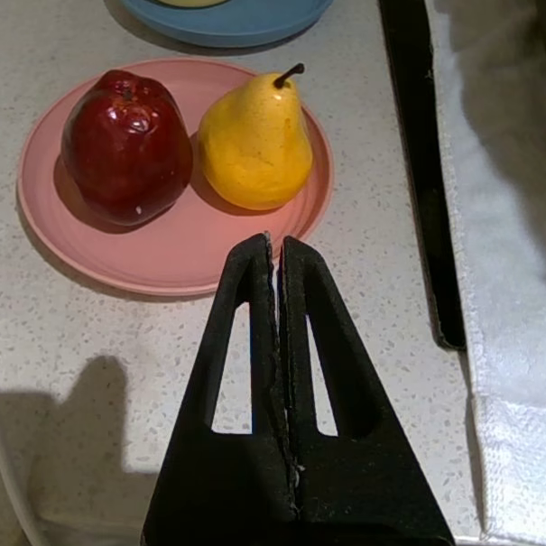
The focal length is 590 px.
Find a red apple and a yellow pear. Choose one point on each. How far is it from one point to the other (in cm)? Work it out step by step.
Red apple: pixel (126, 152), depth ≈ 31.7 cm
Yellow pear: pixel (251, 133), depth ≈ 33.1 cm
Difference across the image ≈ 7.0 cm
Depth difference = 33.1 − 31.7 = 1.4 cm
Straight-line distance = √(difference across the image² + depth difference²) = √(7.0² + 1.4²) = 7.1 cm
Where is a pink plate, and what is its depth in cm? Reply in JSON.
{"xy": [159, 259], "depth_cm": 35.9}
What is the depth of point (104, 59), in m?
0.462
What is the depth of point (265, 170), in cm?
34.5
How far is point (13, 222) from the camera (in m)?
0.378
